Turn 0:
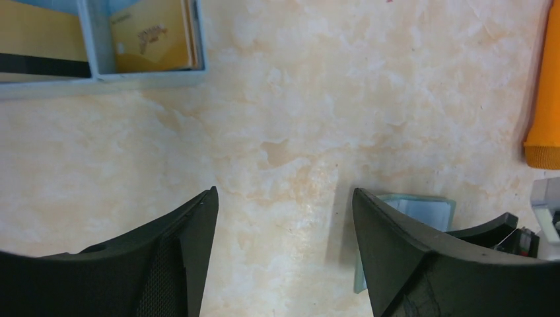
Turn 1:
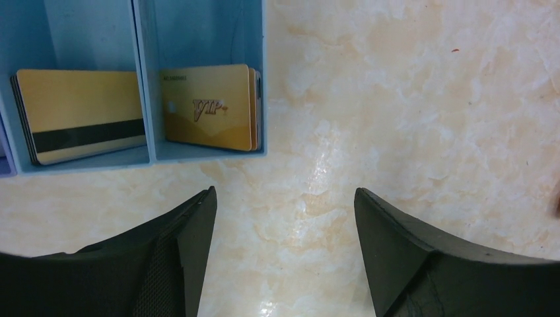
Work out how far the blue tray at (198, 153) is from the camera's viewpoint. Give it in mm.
195
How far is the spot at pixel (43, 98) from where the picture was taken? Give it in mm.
167
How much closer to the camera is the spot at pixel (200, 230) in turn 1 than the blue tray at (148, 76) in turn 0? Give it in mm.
78
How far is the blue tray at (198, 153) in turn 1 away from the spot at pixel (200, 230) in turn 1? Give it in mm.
86
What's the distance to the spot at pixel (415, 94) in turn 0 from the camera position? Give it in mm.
341
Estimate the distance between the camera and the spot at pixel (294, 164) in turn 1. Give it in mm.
282
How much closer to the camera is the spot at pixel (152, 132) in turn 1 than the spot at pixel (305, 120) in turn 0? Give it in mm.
133
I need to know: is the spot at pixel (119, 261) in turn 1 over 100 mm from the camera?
No
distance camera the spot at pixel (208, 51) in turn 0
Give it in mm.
274
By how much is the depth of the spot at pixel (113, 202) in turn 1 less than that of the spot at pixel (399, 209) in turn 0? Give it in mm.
93
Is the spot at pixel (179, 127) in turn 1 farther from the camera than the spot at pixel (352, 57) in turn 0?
No
